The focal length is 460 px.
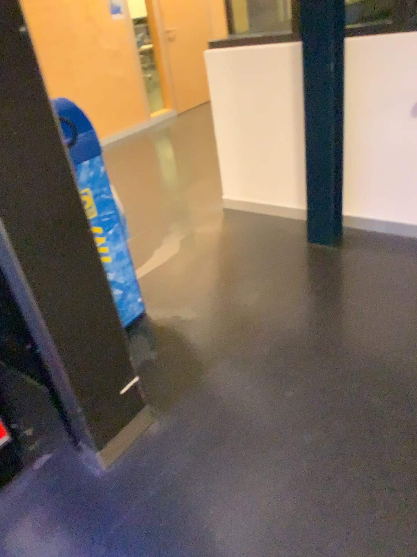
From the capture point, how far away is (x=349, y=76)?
2.44 meters

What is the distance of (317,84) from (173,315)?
1362mm

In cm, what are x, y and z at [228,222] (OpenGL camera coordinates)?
(14, 35, -319)

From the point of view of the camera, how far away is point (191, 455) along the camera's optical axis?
1607 millimetres

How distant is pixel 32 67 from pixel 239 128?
81.5 inches

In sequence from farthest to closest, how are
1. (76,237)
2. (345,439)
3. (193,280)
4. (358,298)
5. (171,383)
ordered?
1. (193,280)
2. (358,298)
3. (171,383)
4. (345,439)
5. (76,237)

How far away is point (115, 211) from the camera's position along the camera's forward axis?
2.13 meters

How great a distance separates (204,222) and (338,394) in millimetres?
1791

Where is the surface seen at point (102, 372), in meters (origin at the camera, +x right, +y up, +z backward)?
(-0.34, -0.33, -1.50)

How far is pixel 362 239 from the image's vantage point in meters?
2.70

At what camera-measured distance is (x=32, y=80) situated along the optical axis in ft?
3.62

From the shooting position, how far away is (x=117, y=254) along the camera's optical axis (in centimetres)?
217

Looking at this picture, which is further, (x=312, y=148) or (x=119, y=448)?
(x=312, y=148)

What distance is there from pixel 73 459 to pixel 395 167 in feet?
7.08

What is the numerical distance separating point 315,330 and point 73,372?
44.0 inches

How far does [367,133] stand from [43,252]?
1992 mm

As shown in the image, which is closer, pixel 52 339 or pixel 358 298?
pixel 52 339

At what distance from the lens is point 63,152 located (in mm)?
1208

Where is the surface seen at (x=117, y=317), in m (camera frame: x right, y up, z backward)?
(-0.33, -0.17, -1.70)

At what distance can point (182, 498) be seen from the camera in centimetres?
147

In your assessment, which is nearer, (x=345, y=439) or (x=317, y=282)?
(x=345, y=439)

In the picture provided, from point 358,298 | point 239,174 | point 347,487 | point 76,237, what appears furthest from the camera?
point 239,174

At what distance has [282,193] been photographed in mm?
3105
